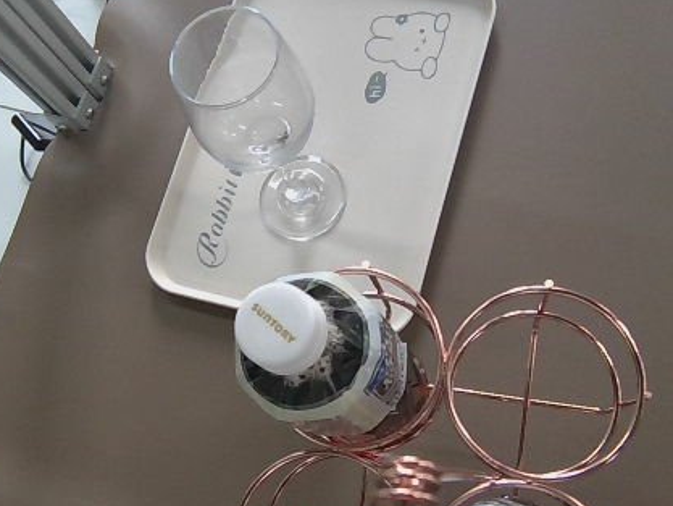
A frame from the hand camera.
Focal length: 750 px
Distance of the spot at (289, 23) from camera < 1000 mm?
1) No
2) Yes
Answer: 2
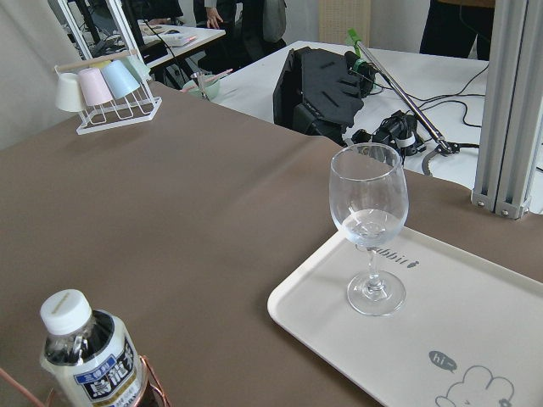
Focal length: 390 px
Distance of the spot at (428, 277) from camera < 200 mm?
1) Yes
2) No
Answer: 2
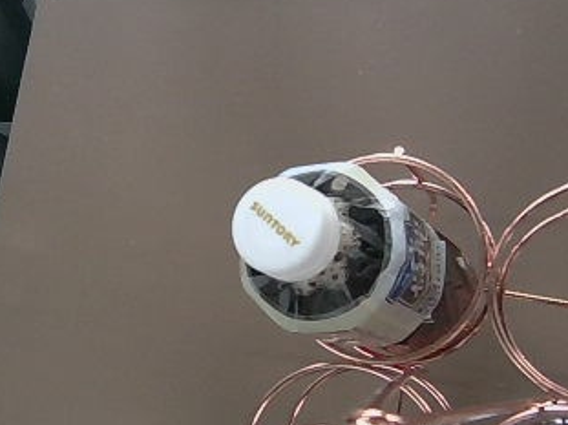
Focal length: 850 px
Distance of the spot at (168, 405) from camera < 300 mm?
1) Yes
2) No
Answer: 2
